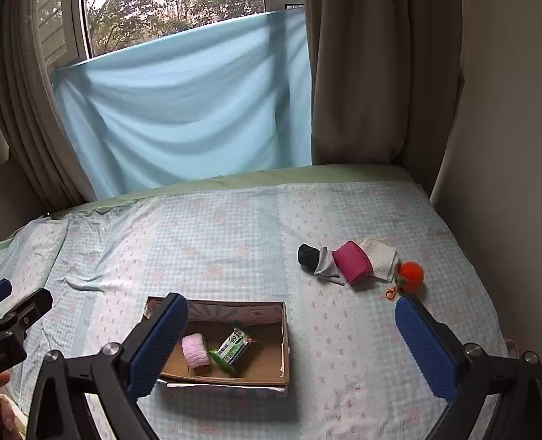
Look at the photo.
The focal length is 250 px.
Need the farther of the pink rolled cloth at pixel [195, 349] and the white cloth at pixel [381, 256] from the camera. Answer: The white cloth
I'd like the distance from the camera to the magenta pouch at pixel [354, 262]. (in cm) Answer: 57.8 cm
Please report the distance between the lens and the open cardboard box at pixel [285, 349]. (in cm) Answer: 40.9 cm
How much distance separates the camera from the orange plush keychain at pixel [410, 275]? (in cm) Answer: 50.8 cm
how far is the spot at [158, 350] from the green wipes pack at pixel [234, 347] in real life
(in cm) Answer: 44.0 cm
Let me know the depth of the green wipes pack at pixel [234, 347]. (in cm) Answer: 46.5 cm
